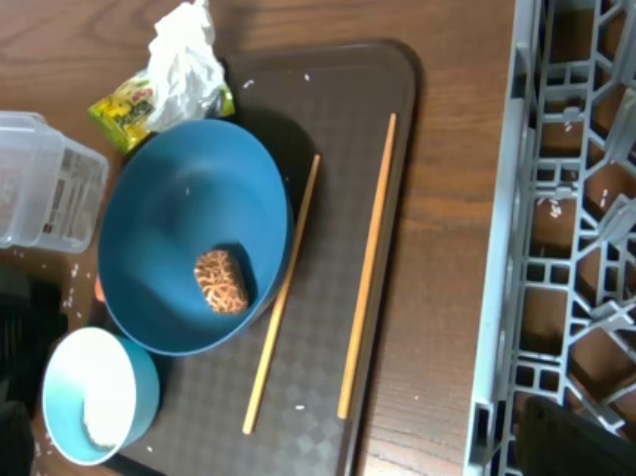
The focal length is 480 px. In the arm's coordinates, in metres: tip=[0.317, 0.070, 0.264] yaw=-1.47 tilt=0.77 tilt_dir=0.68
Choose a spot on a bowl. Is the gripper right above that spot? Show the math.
Bowl: pixel (99, 364)
Going straight down, the gripper lands at: (464, 383)
Error right in the image ≈ -0.327 m
Error up in the image ≈ 0.008 m
Image right, in the arm's axes = (cos(yaw), sin(yaw)) = (cos(-1.47), sin(-1.47)) = (0.101, -0.995)
Image up, in the arm's axes = (-sin(yaw), cos(yaw)) = (0.995, 0.101)
Move = error right * image right + error up * image up = -0.327 * (0.101, -0.995) + 0.008 * (0.995, 0.101) = (-0.025, 0.326) m
Goal = tip + move = (0.317, 0.070) + (-0.025, 0.326) = (0.292, 0.396) m
Length of the move = sqrt((-0.025)^2 + 0.326^2) = 0.327 m
Lined up (within 0.02 m)? 0.327 >= 0.02, so no
